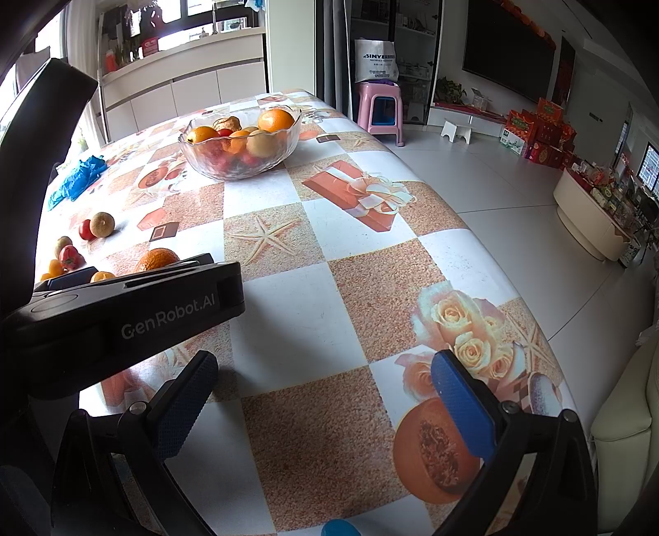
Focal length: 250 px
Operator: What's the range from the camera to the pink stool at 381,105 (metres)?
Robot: ~1.346 m
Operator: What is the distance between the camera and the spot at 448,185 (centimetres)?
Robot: ~127.9 cm
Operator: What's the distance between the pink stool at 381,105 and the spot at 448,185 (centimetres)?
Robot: ~69.2 cm
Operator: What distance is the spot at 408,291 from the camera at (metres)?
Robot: ~0.137 m
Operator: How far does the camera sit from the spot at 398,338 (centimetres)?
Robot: ~12.1 cm
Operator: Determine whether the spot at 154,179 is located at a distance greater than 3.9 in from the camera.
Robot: yes
